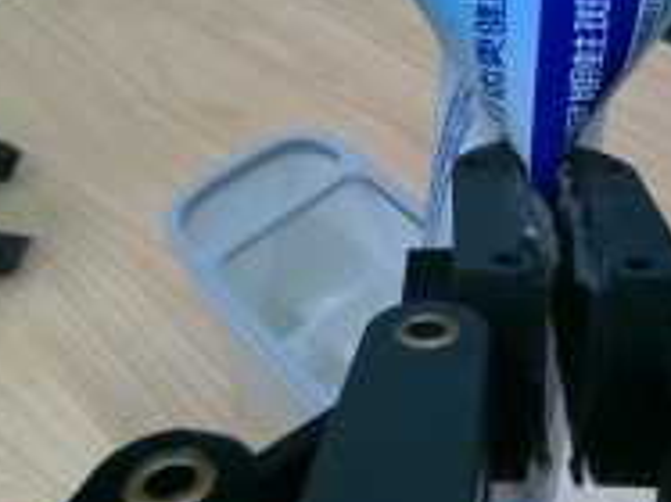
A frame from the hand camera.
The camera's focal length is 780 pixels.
> Quick check: how far is the surface at <30, 134> from the surface at <310, 213>?
A: 0.16 metres B: 0.27 metres
B: 0.27 metres
> Does the camera see the surface at <561, 109> from a shorter distance than the surface at <428, 127>?
A: No B: Yes
B: Yes
> I need to know if the surface at <493, 48> is closer than 0.2 metres to the camera.
A: No B: Yes
B: Yes
> Out of the surface at <367, 134> and the surface at <310, 213>, which one is the farther away?
A: the surface at <310, 213> B: the surface at <367, 134>
B: the surface at <367, 134>
> Find the depth of the surface at <30, 134>.
A: 0.86 metres B: 0.51 metres
B: 0.51 metres
> Give the depth of the surface at <532, 123> relative to the camera.
A: 0.09 metres B: 0.20 metres C: 0.06 metres D: 0.13 metres
A: 0.09 metres
> The surface at <428, 127> to the surface at <532, 123>, how far?
A: 0.61 metres B: 0.39 metres
B: 0.39 metres
